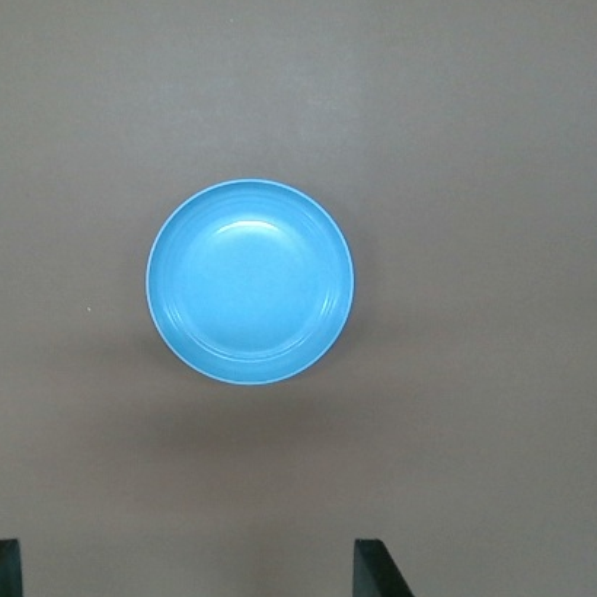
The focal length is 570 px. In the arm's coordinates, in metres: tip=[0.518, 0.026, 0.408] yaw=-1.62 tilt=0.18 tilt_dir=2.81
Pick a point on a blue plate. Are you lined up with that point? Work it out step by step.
Blue plate: pixel (249, 281)
Where the gripper would land: (234, 294)
Error right in the image ≈ 0.014 m
Error up in the image ≈ 0.012 m
Image right, in the arm's axes = (cos(yaw), sin(yaw)) = (cos(-1.62), sin(-1.62)) = (-0.049, -0.999)
Image up, in the arm's axes = (-sin(yaw), cos(yaw)) = (0.999, -0.049)
Move = error right × image right + error up × image up = 0.014 × (-0.049, -0.999) + 0.012 × (0.999, -0.049) = (0.011, -0.015) m
Target = tip + move = (0.518, 0.026) + (0.011, -0.015) = (0.529, 0.011) m
Distance to move = √(0.011² + (-0.015)²) = 0.019 m
Lined up (within 0.02 m)? 0.019 < 0.02, so yes
